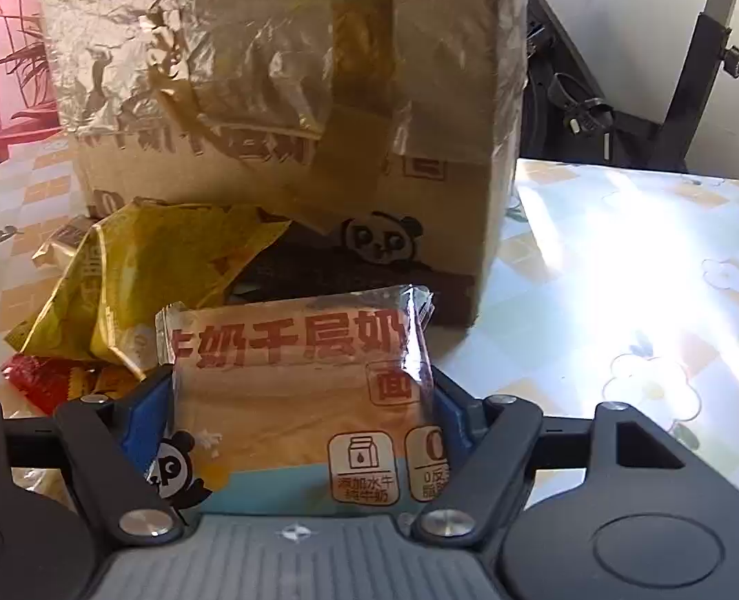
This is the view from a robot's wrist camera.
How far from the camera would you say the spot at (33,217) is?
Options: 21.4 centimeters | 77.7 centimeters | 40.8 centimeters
40.8 centimeters
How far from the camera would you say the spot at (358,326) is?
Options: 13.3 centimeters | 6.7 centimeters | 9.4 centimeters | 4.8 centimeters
13.3 centimeters
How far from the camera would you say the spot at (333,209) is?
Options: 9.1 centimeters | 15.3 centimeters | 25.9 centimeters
25.9 centimeters
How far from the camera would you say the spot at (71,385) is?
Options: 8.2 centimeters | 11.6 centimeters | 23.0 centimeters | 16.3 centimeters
23.0 centimeters
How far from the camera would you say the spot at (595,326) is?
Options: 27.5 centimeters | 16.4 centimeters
27.5 centimeters
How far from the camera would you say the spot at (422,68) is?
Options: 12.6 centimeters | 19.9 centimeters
19.9 centimeters
